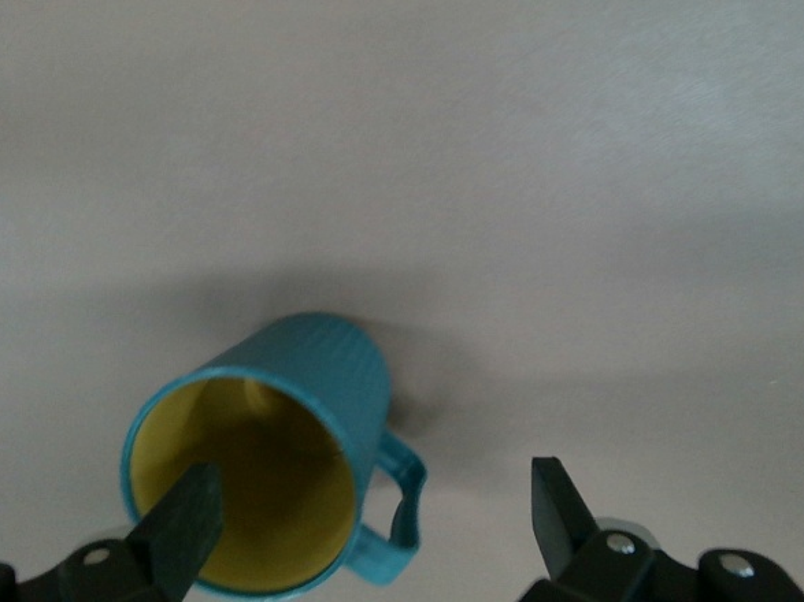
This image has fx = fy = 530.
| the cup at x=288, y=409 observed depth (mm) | 255 |
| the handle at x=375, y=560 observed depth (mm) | 190 |
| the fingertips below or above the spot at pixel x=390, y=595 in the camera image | above |
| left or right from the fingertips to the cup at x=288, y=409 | left |
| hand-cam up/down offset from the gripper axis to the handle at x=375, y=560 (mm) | down by 46 |
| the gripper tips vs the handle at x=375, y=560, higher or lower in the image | higher |
